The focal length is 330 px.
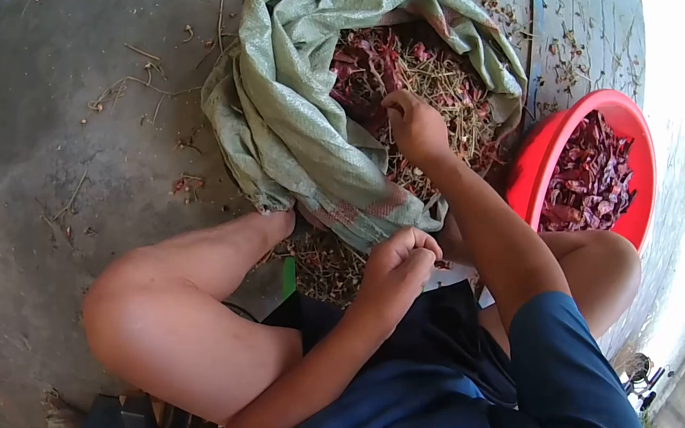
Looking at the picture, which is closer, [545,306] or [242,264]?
[545,306]

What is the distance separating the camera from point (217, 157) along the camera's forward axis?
65.2 centimetres

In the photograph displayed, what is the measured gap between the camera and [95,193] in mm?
608

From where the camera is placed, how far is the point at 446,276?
0.868 m

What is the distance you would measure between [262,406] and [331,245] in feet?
1.509

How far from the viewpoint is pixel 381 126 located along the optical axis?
58.1 cm

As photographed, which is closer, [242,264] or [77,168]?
[242,264]

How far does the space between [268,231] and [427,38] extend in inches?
20.01

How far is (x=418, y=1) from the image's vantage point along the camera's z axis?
0.487 meters

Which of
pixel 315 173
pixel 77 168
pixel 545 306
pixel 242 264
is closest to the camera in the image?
pixel 545 306

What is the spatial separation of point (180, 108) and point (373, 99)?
15.32 inches

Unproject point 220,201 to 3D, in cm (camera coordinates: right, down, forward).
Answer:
(-26.4, -3.0, 68.2)

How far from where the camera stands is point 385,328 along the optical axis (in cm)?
30.9

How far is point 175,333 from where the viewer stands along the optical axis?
0.875 ft

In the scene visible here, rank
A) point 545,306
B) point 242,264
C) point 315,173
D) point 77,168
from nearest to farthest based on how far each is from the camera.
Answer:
point 545,306, point 242,264, point 315,173, point 77,168

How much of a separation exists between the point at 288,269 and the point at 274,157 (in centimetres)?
31.8

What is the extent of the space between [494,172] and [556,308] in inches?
21.79

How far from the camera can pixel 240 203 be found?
69.8 cm

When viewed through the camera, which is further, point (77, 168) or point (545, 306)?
point (77, 168)

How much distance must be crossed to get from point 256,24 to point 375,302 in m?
0.351

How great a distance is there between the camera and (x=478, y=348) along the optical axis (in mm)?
422

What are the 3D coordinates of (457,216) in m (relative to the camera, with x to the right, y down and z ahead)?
(0.156, 0.001, 0.430)

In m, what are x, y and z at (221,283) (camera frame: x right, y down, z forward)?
(-0.155, 0.087, 0.396)
